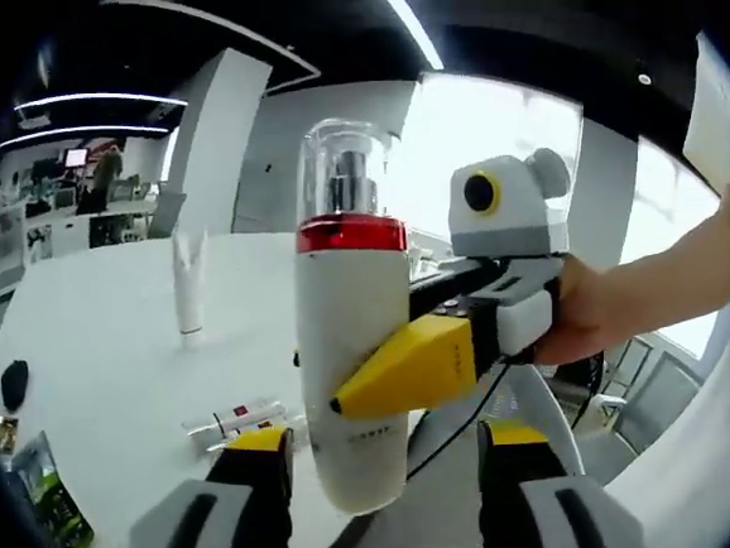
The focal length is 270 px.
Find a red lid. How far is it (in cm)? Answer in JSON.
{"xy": [349, 230], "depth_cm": 8.1}
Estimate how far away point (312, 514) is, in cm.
18.4
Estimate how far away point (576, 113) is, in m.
1.55
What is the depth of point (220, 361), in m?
0.34
